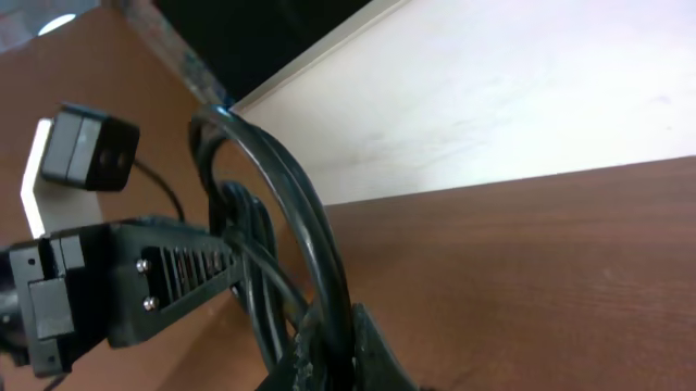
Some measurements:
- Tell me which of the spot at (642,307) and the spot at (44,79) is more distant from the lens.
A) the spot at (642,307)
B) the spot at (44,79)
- B
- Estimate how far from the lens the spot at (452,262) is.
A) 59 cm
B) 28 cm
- A
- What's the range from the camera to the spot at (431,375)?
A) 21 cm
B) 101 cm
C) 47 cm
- C
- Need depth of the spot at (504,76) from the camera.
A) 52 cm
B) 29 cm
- A
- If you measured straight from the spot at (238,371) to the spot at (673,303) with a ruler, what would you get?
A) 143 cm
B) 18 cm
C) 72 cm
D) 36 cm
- C
